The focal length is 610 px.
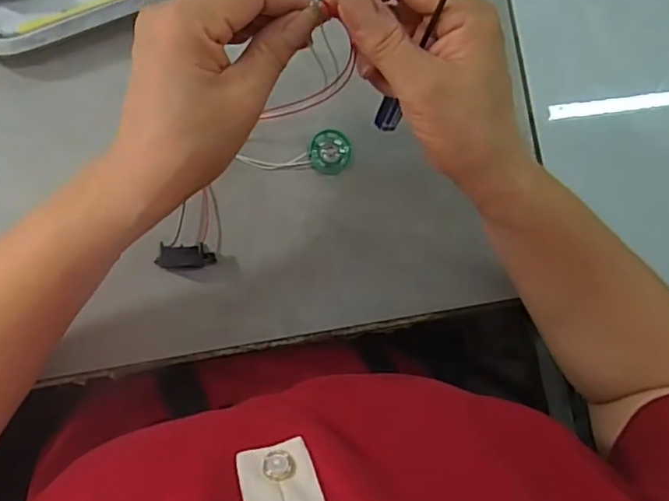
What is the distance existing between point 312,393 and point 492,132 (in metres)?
0.154

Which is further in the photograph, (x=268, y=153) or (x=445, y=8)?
(x=268, y=153)

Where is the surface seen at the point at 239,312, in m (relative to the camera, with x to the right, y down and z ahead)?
(-0.062, 0.038, 0.389)

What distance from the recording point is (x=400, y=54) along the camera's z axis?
27.4cm

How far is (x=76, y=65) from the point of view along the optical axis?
1.205 feet

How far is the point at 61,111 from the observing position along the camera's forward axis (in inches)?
14.30

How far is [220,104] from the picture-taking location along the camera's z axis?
0.841 ft

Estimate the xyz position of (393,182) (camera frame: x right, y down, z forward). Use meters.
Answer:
(0.038, -0.046, 0.402)

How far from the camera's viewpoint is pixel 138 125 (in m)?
0.256

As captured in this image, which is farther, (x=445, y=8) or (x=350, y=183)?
(x=350, y=183)

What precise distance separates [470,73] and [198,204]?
0.600 feet

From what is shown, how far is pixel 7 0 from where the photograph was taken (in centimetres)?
35.4

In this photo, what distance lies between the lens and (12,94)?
0.359m

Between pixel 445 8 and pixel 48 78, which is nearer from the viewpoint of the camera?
pixel 445 8

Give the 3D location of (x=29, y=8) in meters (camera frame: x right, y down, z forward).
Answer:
(-0.193, -0.153, 0.359)

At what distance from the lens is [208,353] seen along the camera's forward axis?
1.271ft

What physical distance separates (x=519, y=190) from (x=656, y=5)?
0.255 metres

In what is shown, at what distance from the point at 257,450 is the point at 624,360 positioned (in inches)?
8.45

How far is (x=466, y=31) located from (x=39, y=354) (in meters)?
0.256

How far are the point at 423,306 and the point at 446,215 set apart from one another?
62mm

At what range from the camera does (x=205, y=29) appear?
0.245 meters
